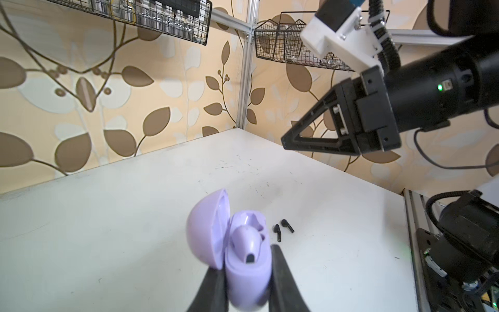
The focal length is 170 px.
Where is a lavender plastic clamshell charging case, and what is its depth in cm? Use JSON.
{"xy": [208, 229], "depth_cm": 7.3}
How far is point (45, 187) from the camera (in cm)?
38.4
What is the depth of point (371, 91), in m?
0.14
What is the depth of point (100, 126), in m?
0.47
